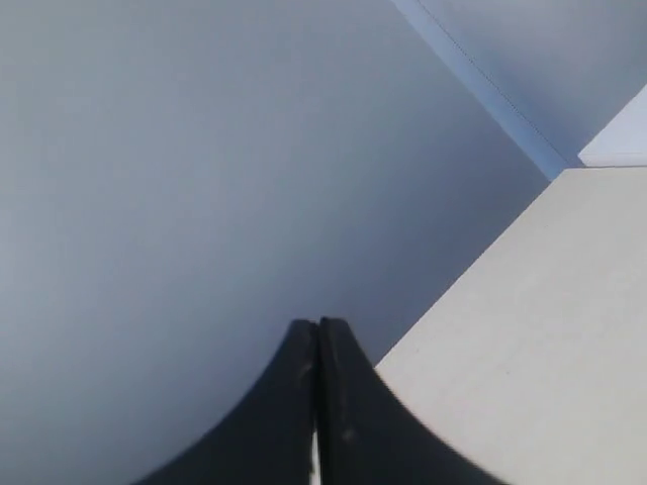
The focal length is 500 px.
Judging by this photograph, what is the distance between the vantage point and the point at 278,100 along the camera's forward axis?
0.855 metres

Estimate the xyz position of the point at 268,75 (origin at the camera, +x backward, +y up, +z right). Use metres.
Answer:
(-0.852, 0.250, -0.091)

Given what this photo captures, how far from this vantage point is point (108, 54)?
31.09 inches

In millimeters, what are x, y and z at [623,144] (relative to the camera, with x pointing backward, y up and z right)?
(-613, 94, 367)

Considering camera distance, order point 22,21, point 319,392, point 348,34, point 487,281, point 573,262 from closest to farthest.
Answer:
1. point 319,392
2. point 573,262
3. point 487,281
4. point 22,21
5. point 348,34

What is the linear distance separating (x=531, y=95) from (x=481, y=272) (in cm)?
47.6

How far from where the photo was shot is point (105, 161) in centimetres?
78.6

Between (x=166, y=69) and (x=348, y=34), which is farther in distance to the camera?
(x=348, y=34)

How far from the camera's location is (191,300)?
0.818 m

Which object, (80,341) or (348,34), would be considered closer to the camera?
(80,341)

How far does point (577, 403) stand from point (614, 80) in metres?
0.716

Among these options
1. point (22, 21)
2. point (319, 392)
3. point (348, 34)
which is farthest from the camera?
point (348, 34)

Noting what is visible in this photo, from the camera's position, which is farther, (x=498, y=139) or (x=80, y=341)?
(x=498, y=139)

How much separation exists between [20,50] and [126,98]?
165mm

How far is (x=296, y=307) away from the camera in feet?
2.811

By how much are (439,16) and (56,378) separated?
901 mm

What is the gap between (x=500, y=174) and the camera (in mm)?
953

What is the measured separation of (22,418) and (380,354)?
0.575 meters

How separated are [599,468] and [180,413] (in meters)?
0.654

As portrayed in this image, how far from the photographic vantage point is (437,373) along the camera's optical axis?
563 millimetres

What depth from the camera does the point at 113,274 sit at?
2.591 ft

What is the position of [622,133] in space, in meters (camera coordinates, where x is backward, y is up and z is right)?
(-0.636, 0.111, 0.379)

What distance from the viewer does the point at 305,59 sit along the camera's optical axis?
2.853 feet
